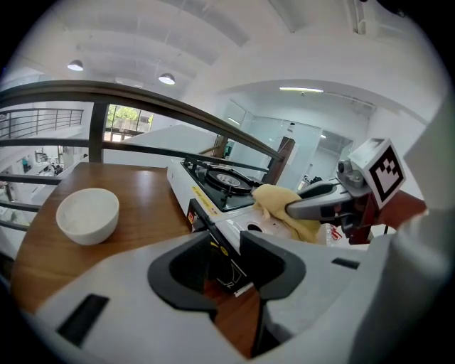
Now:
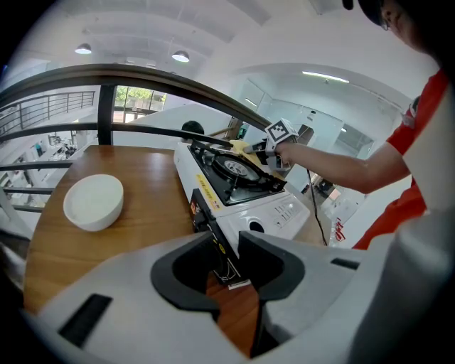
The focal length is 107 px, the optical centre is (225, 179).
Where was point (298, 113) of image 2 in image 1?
[279, 127]
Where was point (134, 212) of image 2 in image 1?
[129, 227]
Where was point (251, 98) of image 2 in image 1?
[234, 117]
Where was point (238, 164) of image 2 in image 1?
[229, 177]
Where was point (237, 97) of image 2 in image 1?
[221, 116]
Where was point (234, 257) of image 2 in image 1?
[237, 256]
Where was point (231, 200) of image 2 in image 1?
[227, 207]
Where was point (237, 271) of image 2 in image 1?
[242, 270]
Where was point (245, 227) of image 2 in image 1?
[244, 229]
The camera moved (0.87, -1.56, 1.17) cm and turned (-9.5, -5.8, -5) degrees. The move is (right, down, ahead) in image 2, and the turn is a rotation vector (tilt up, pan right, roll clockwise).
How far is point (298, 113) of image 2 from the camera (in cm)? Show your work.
In image 1: (279, 127)
Lens distortion: too large to triangulate
Depth by eye ≈ 268.1 cm
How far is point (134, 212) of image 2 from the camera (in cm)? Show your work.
In image 1: (129, 227)
Lens distortion: too large to triangulate
Depth by eye ≈ 15.3 cm
